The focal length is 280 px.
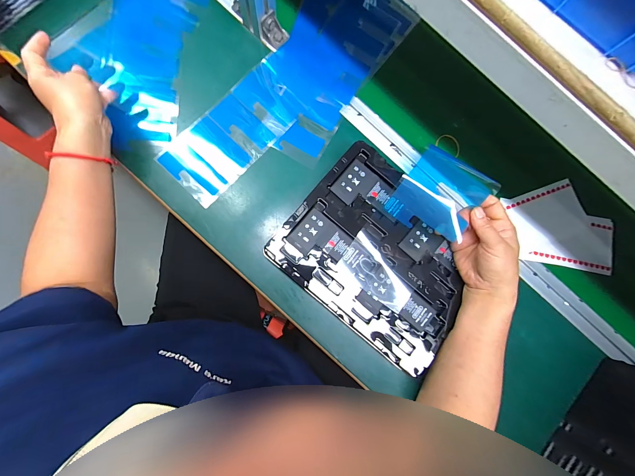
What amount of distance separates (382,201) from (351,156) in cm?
7.9

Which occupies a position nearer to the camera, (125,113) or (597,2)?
(597,2)

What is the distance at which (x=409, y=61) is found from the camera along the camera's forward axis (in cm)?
52.8

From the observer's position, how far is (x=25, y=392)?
6.84 inches

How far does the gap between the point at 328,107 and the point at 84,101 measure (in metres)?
0.327

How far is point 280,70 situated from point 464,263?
16.19 inches

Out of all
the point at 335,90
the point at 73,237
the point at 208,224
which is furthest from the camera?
the point at 335,90

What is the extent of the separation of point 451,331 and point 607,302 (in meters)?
0.313

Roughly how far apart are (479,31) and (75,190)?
0.474 m

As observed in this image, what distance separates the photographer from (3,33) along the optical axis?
16.66 inches

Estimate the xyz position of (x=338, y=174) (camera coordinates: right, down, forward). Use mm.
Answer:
(31, -92, 401)

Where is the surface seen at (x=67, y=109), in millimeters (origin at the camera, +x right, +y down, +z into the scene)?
(-292, -151, 323)

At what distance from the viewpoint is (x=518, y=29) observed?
0.790ft

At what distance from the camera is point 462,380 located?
0.356 metres

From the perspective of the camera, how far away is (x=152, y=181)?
42.3 cm

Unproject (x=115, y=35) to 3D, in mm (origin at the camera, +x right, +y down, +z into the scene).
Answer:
(-313, -314, 427)

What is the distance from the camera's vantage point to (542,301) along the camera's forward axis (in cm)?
44.4

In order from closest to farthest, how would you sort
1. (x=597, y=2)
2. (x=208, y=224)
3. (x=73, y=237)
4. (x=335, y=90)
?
1. (x=597, y=2)
2. (x=73, y=237)
3. (x=208, y=224)
4. (x=335, y=90)

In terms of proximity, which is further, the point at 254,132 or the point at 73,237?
the point at 254,132

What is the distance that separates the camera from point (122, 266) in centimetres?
54.4

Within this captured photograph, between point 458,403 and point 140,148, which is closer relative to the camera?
point 458,403

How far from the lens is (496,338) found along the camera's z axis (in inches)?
13.71

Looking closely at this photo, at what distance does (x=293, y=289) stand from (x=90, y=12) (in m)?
0.547
